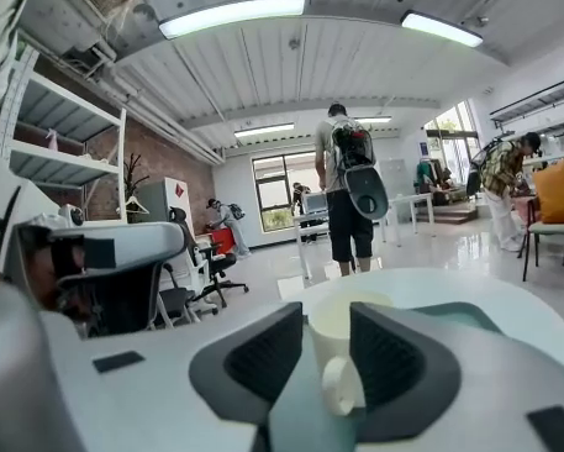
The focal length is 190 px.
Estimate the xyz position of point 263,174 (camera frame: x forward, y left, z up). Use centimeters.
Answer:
(478.3, 50.2, 131.9)

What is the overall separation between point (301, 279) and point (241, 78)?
2928 mm

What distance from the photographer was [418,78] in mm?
2116

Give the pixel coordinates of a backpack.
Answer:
[352, 147]

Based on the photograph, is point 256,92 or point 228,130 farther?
point 228,130

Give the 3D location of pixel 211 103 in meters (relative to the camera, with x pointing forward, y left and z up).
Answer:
(2.626, 1.198, 1.911)

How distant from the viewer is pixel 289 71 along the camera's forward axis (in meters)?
2.209

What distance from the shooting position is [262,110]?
3.079 meters

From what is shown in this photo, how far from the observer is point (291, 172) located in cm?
473.2

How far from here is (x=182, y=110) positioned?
284.1 centimetres

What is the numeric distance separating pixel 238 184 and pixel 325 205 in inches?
125.08

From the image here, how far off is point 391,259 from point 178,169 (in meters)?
3.995

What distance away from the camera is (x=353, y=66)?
6.773 ft

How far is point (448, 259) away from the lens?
157.1cm

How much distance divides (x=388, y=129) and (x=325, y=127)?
409.5cm

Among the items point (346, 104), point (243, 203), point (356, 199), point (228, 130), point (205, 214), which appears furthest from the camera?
point (243, 203)

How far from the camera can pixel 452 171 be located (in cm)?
368.7

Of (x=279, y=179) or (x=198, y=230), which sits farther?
(x=279, y=179)
